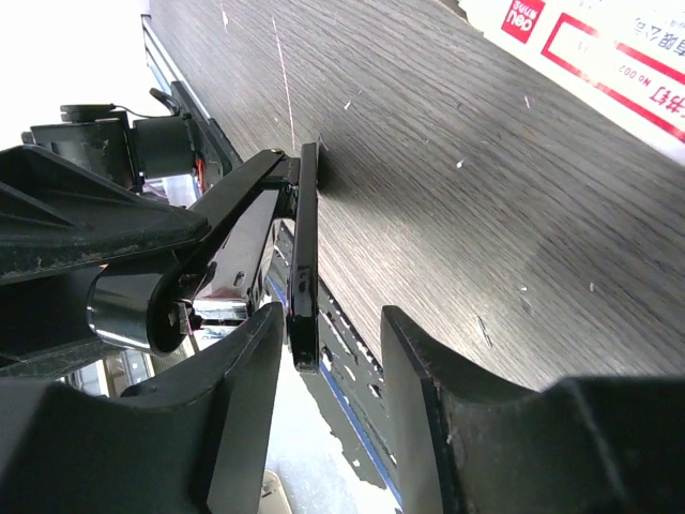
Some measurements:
how far away is pixel (x=513, y=94) from the camera in this shot
around 0.127 m
pixel (x=441, y=315) or pixel (x=538, y=268) nearer to camera
pixel (x=538, y=268)
How far is pixel (x=463, y=347) located from pixel (x=282, y=390)?
around 0.276 m
how far away is pixel (x=345, y=447) from the camera in this shot
around 0.300 m
Where along the depth axis is pixel (x=463, y=347), counting from the camera?
around 0.173 m
the depth at pixel (x=334, y=196)?
around 0.239 m
So how far is pixel (x=441, y=315) from pixel (x=538, y=268)?
around 0.055 m
Tell me how far into the scene pixel (x=282, y=390) sits, measured from the camera.
around 0.411 m
